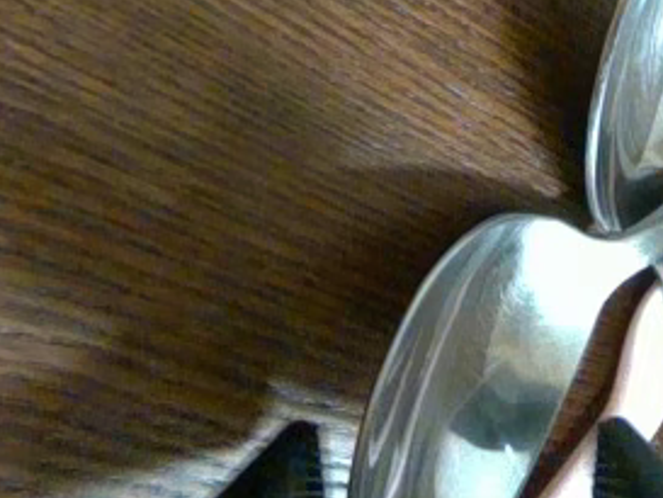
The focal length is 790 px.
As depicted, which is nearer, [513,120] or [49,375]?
[49,375]

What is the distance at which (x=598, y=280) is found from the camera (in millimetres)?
119

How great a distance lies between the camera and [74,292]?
0.092m

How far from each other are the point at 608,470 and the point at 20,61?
73 mm

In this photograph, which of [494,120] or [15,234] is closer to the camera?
[15,234]

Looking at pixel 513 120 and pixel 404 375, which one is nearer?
pixel 404 375

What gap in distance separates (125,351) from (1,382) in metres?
0.013

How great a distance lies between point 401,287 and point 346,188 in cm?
1.7

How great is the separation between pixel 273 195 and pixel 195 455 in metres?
0.033

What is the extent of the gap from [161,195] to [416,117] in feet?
0.116

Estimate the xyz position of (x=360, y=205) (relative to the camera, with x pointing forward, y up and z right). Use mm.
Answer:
(106, 6, 4)

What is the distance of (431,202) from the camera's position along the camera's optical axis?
0.111 metres

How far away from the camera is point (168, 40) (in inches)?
3.53

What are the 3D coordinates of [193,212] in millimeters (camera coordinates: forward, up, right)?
(96, 4, -16)

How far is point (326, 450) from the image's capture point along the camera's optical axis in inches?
4.44

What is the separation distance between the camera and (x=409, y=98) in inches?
4.15

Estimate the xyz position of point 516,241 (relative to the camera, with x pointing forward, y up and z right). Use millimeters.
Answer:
(108, 1, 26)

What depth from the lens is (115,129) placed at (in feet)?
0.294

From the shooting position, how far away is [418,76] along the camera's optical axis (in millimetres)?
105

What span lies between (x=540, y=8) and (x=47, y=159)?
0.070 m

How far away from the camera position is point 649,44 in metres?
0.103
